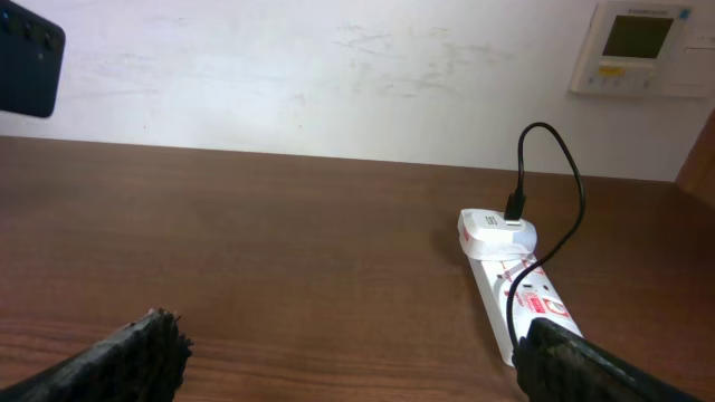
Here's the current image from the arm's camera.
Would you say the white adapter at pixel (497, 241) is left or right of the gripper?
Right

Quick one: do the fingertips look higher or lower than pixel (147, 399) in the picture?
Higher

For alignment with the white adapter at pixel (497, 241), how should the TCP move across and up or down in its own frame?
Right by 5.4 inches, then down by 4.3 inches

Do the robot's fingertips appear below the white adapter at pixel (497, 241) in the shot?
Yes

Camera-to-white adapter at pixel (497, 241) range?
13.7 inches

